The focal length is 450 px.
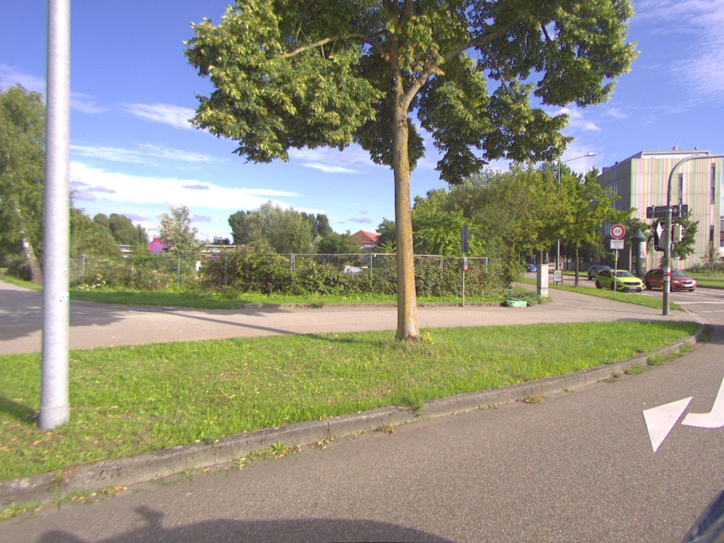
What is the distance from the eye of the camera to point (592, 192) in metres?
29.7

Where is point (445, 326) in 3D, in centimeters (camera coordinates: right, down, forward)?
(198, 124, 1059)

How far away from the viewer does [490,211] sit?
25167mm

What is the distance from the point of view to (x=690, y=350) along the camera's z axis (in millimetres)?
8510

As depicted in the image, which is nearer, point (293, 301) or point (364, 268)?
point (293, 301)

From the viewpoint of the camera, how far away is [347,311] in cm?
1262

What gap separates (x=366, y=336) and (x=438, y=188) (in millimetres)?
50836

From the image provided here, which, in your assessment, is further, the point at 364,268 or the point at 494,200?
the point at 494,200

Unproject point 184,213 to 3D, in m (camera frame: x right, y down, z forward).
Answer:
(-28.87, -9.09, 74.03)

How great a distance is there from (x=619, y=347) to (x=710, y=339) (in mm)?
4097

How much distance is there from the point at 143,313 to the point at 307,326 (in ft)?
14.6

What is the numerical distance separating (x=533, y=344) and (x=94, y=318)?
950 centimetres

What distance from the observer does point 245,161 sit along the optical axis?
6276 mm

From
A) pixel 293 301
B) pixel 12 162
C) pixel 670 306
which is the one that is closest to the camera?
pixel 293 301

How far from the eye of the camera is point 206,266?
21.6 metres

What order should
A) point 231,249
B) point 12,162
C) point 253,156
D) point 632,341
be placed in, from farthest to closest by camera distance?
1. point 12,162
2. point 231,249
3. point 632,341
4. point 253,156

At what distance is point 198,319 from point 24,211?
25.2 metres

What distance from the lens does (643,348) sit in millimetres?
7929

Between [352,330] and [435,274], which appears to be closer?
[352,330]

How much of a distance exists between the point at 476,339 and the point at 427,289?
10.9m

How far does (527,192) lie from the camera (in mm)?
27566

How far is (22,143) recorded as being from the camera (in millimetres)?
25544

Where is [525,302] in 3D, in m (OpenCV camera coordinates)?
(6.03, 1.09, 16.44)
